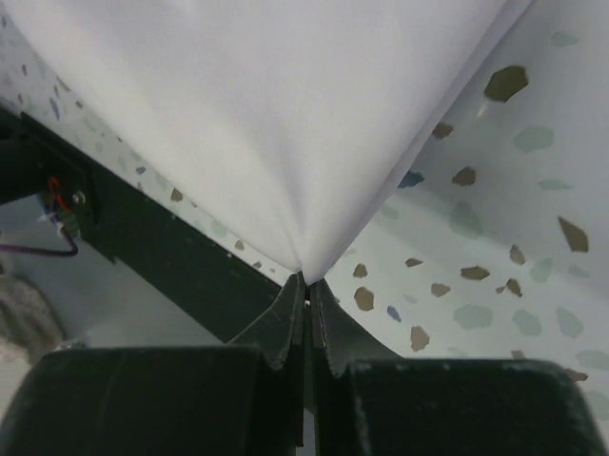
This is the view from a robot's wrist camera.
**How far does the camera sit from the point at (x=406, y=77) in millimeters? No need to be exact. Leave out the unit.**
148

**How far away from the viewer does the point at (x=137, y=285) sit in millimeters? No need to be exact. Leave out the unit.**
427

**Which of these is closer to the viewer: the point at (x=105, y=215) or the point at (x=594, y=372)?**
point at (x=594, y=372)

**Please verify whether the lens is less than 300 millimeters from the point at (x=125, y=197). True or false?**
false

**Tell me how far into the scene the point at (x=166, y=126) sits, measured from the camera. Measure in millimeters. No need to be exact. Leave out the unit.**
159

**Please give distance of the point at (x=166, y=126) from the point at (x=125, y=197). Measure in millimeters. No need to be exact. Leave out the unit.**
228

